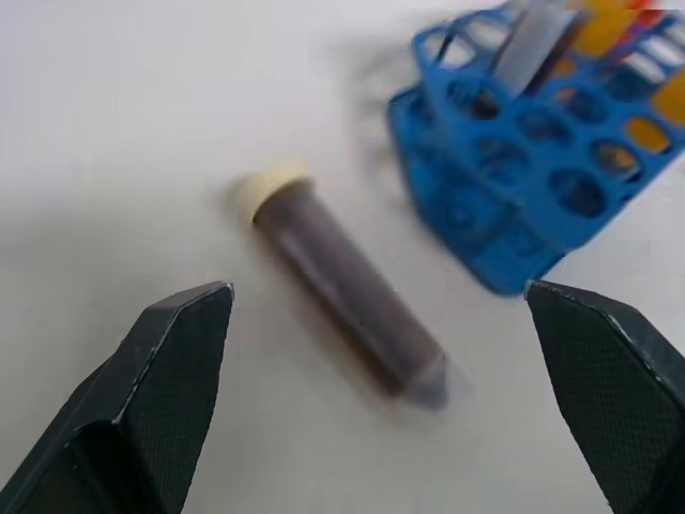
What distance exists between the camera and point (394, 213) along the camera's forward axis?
0.719 ft

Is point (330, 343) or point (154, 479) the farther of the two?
point (330, 343)

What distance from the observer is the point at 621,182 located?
7.84 inches

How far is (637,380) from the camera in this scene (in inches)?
2.49

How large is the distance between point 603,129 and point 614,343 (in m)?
0.193

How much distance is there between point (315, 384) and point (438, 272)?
8.3cm

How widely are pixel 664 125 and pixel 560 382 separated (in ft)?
0.688

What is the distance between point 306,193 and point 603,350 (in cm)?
13.6

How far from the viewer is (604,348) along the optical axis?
71 mm

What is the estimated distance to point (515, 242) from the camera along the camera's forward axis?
0.704ft

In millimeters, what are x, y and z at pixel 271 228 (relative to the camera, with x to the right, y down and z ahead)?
(-31, -13, 185)

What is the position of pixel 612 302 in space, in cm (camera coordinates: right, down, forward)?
(5.0, 0.8, 7.6)

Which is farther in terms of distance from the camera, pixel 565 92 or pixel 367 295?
pixel 565 92

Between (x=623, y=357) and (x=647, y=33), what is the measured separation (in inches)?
10.27

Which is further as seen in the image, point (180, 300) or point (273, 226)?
point (273, 226)

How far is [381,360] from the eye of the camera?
162mm

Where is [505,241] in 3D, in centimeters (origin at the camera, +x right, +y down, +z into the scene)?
(8.4, -0.9, 21.4)

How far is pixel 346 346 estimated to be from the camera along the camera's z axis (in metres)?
0.175

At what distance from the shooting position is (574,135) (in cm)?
20.9

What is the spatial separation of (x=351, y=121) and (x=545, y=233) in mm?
127

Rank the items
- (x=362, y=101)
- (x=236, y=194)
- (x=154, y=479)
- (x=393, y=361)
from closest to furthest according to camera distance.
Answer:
(x=154, y=479) → (x=393, y=361) → (x=236, y=194) → (x=362, y=101)

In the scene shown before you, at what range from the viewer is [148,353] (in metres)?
0.064

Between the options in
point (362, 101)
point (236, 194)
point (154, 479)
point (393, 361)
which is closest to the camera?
point (154, 479)
